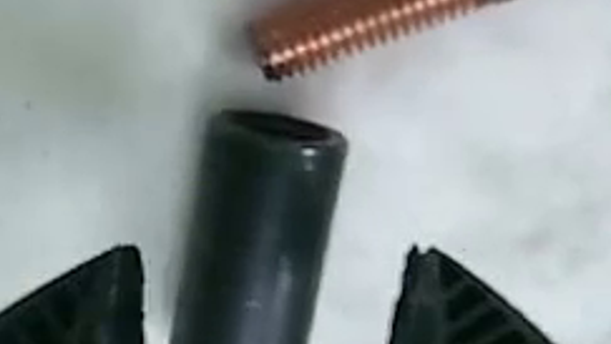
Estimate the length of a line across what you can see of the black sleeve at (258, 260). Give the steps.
True span ≈ 1.8 cm
Edges: (184, 246), (319, 273)
Span in the image = √((319 − 184)² + (273 − 246)²) = 138 px
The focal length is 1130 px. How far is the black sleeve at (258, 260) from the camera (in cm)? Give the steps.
Distance = focal length × true span / span in the image = 1130 × 1.8 / 138 = 14.7 cm
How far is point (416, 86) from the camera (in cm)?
15.2
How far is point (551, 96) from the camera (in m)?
0.156
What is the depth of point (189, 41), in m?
0.146
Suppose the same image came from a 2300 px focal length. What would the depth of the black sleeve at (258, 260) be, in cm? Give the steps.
Distance = focal length × true span / span in the image = 2300 × 1.8 / 138 = 30.0 cm
